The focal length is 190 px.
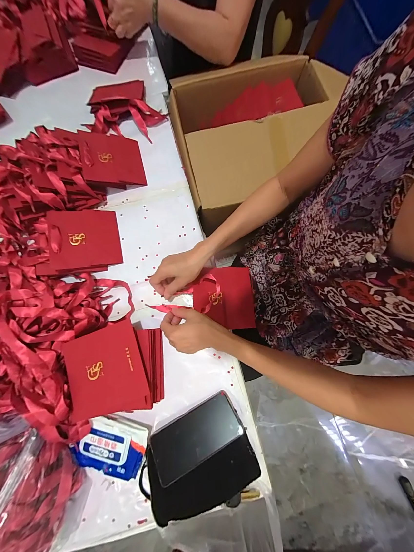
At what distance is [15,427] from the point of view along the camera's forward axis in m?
0.304

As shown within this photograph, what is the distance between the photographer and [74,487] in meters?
0.343

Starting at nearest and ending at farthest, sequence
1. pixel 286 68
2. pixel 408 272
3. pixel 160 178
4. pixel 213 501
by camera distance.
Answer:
pixel 408 272
pixel 213 501
pixel 160 178
pixel 286 68

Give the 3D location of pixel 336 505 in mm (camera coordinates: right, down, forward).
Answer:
(693, 1227, 1019)

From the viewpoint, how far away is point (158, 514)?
0.315m

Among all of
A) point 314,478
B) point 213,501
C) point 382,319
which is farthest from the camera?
point 314,478

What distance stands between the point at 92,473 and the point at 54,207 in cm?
55.3

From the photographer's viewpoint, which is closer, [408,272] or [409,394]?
[408,272]

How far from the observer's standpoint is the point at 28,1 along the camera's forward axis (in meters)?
0.583

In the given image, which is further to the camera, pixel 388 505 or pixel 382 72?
pixel 388 505

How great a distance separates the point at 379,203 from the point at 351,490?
5.252 ft

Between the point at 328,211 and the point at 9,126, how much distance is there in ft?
2.940

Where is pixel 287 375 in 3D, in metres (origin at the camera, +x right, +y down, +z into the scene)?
(0.126, 0.155, 0.297)

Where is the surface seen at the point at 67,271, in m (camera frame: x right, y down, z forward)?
(-0.306, -0.010, 0.420)

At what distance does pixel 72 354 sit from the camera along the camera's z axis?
361 millimetres

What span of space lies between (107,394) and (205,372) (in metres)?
0.186

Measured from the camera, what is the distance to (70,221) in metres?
0.436

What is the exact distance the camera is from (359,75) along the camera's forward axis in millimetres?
217

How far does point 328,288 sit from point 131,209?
0.463 meters

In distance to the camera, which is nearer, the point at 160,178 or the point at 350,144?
the point at 350,144

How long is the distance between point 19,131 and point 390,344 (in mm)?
1038

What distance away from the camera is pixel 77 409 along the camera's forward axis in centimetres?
34.2

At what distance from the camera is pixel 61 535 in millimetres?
324
